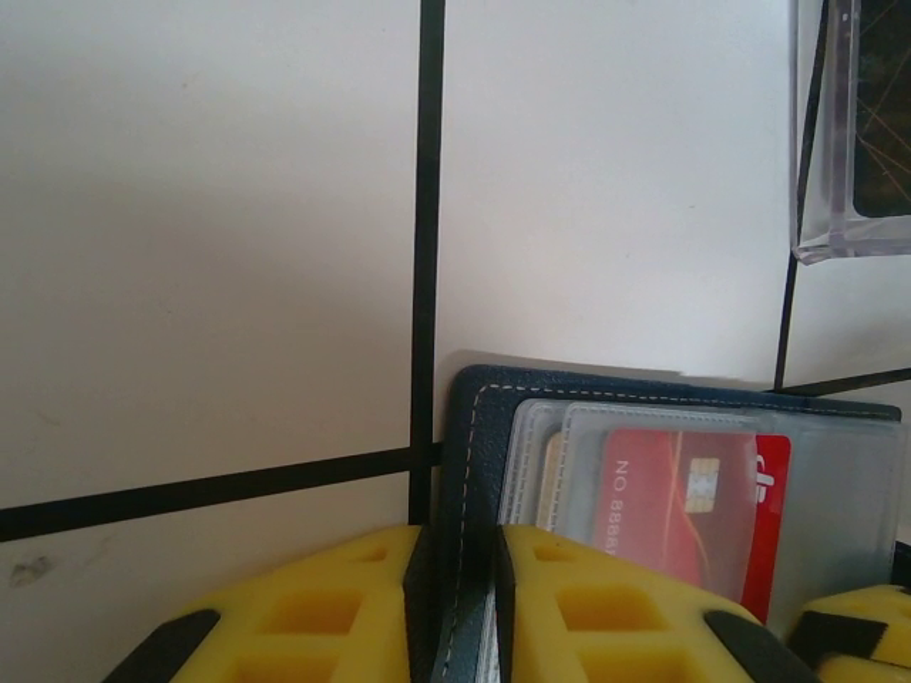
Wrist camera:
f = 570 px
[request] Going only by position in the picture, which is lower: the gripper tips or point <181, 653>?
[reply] point <181, 653>
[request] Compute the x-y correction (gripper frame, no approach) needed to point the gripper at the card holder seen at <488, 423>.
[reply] right by 0.004 meters, up by 0.021 meters
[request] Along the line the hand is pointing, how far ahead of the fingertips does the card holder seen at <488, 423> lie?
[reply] 0.006 meters
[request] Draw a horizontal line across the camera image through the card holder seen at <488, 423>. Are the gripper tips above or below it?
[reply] below
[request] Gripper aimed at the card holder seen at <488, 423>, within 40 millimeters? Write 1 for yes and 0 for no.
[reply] 1
